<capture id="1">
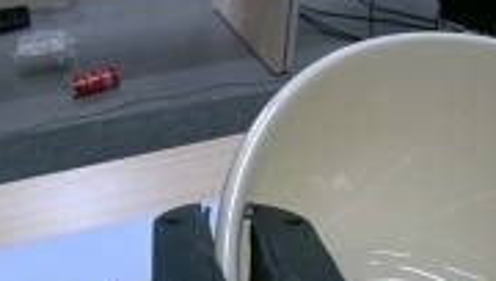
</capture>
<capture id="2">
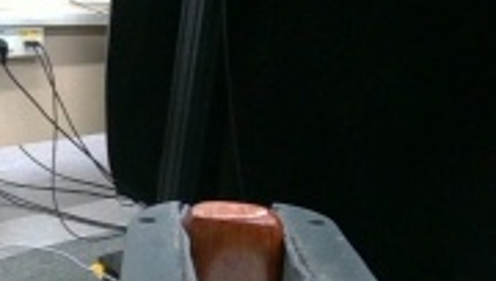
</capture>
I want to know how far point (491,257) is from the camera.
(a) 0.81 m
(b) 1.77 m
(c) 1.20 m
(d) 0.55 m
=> c
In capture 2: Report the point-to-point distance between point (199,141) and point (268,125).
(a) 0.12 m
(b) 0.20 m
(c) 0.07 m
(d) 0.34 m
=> b
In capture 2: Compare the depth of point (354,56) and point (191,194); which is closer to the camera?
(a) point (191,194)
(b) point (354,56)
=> b
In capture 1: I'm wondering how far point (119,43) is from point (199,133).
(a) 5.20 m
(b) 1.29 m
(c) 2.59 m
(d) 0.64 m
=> d
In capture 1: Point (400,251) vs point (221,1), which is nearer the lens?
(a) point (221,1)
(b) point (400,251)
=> b
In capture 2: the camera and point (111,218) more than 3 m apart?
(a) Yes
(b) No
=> b
